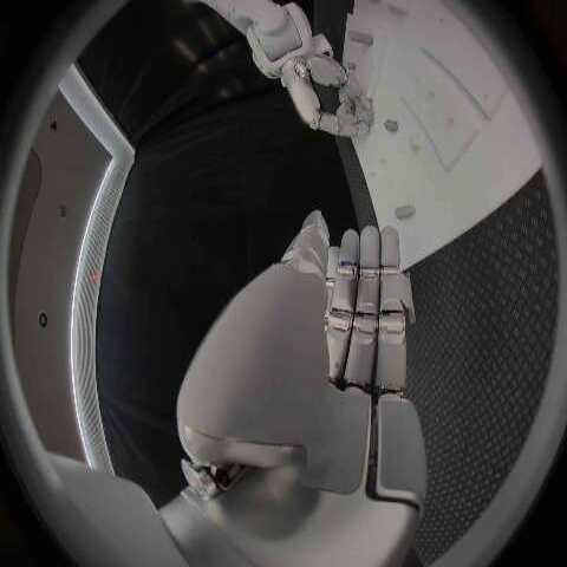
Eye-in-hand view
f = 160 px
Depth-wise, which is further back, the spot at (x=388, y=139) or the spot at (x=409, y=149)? spot at (x=388, y=139)
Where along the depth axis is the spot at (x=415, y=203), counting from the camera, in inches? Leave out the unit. 6.6
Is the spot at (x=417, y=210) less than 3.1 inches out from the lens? No.
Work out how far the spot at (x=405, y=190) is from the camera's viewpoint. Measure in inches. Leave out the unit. 7.1
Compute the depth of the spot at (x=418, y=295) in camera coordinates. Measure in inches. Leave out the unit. 7.4
